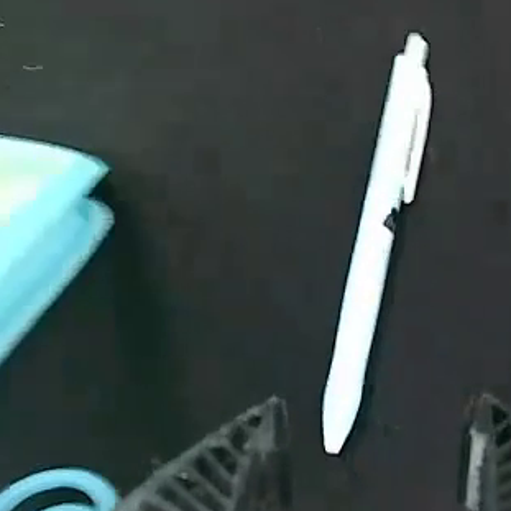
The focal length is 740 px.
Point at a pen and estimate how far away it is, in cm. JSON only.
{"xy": [377, 242], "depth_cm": 24.7}
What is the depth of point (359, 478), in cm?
23.4
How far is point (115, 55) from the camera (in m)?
0.27
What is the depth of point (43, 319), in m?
0.25
